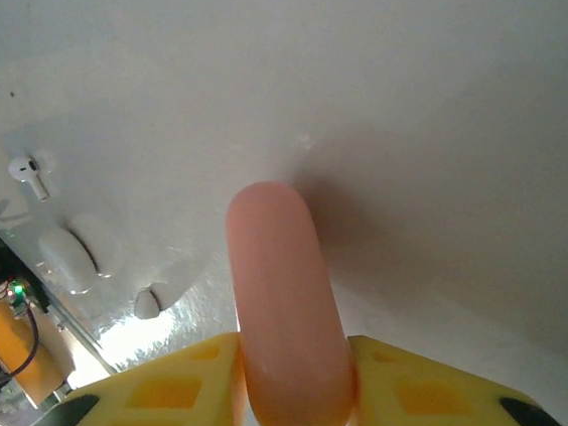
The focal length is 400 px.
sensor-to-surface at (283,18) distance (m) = 0.087
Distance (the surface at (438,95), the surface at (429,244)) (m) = 0.035
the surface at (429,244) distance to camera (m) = 0.092
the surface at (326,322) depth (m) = 0.077
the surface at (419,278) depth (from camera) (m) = 0.098
